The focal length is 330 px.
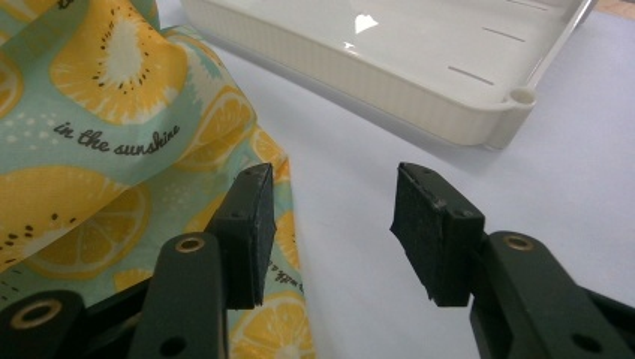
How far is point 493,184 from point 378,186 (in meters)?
0.068

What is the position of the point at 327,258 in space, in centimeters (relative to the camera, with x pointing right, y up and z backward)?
(0.6, -4.3, -17.7)

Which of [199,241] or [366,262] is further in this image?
[366,262]

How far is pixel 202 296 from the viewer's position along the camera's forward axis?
5.5cm

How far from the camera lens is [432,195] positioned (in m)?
0.085

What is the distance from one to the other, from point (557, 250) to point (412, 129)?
10.8 cm

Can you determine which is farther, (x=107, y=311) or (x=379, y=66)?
(x=379, y=66)

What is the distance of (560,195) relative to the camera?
18.5cm

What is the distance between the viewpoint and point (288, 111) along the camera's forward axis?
24.3 cm

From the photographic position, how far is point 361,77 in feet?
0.726

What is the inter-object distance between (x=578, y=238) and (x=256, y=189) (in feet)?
0.580

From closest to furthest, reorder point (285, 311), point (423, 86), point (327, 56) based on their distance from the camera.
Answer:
point (285, 311) → point (423, 86) → point (327, 56)

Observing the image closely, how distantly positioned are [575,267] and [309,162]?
6.10 inches

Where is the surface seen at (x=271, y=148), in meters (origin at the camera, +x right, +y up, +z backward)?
(-0.029, 0.019, -0.207)

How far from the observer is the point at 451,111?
0.192 meters

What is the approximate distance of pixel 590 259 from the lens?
0.534 feet

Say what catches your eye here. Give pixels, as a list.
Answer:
- tray (420,77)

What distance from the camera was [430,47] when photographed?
0.881 ft
